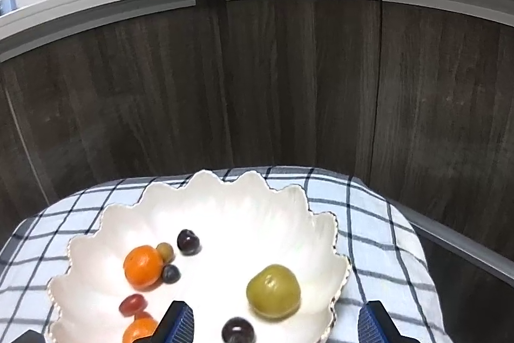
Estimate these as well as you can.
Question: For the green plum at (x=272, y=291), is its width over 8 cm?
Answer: no

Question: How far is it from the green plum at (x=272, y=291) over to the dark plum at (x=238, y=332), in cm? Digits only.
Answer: 5

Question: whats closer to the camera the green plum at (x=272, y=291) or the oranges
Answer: green plum

